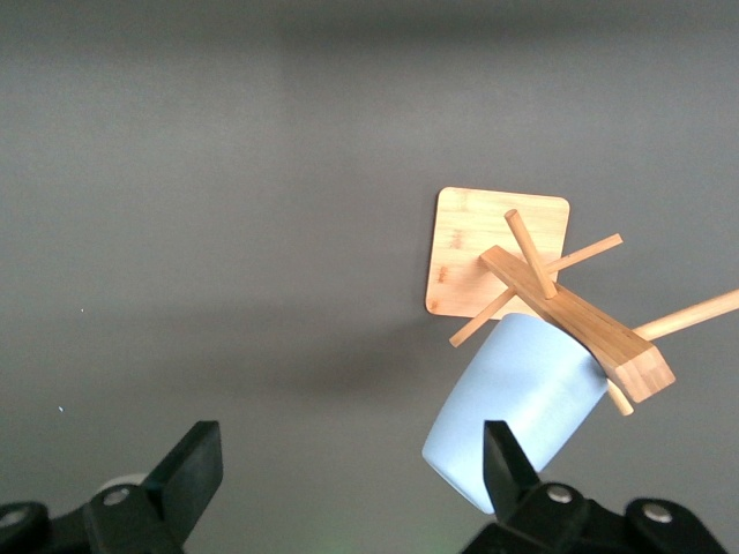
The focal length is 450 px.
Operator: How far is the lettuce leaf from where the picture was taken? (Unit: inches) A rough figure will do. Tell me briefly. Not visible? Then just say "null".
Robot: null
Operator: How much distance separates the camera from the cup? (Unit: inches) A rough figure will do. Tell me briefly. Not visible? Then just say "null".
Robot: Measured from the camera, the cup is 10 in away.
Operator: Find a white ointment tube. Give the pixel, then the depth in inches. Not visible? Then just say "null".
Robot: null
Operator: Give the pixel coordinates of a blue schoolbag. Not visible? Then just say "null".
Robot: null
